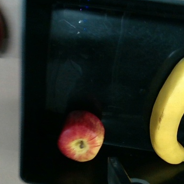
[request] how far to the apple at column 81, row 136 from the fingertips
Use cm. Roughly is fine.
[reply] 10 centimetres
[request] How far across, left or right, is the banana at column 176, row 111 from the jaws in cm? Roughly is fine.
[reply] 16 centimetres right
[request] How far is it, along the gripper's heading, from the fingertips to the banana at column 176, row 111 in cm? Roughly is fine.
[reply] 9 centimetres
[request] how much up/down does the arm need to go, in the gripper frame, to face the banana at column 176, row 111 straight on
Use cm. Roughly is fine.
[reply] 3 centimetres up
